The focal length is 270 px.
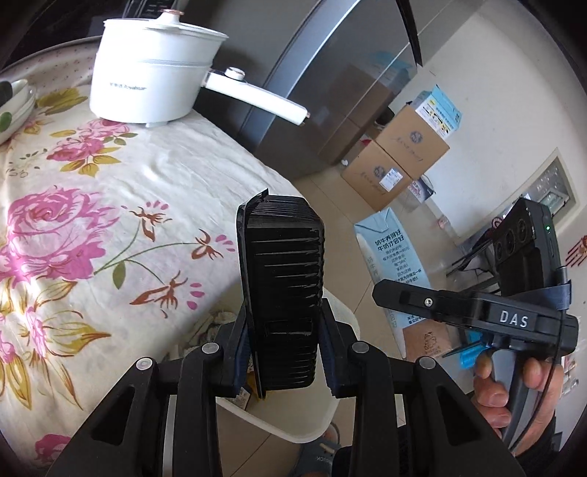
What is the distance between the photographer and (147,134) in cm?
29.3

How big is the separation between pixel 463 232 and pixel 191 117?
11.386 feet

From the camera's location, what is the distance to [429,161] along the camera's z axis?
123.5 cm

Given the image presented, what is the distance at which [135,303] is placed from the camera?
6.52 inches

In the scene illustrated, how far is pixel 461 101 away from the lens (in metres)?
1.937

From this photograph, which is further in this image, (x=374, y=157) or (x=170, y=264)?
(x=374, y=157)

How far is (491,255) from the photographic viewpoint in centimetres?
166.1

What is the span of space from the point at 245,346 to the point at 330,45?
0.553 meters

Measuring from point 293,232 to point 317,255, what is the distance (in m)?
0.012

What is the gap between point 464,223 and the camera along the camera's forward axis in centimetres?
258.6

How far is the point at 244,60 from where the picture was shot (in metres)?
0.414

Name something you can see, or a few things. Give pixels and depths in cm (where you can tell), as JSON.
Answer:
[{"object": "white trash bin", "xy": [294, 428]}, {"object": "grey fridge", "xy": [330, 92]}, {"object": "floral tablecloth", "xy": [92, 220], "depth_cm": 18.0}, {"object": "carton", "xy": [394, 257]}, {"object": "white electric pot", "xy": [154, 73], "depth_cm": 22.6}, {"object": "black ribbed plastic tray", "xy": [283, 290], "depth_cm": 8.7}]

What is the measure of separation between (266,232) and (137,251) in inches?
7.06

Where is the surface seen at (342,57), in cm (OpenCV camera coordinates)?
(13.3, -46.9, 44.1)

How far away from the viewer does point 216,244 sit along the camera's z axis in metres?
0.250

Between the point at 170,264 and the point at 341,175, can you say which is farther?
the point at 341,175

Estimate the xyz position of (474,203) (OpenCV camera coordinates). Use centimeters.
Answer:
(246.1, -56.4, 238.7)

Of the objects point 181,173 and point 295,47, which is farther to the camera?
point 295,47
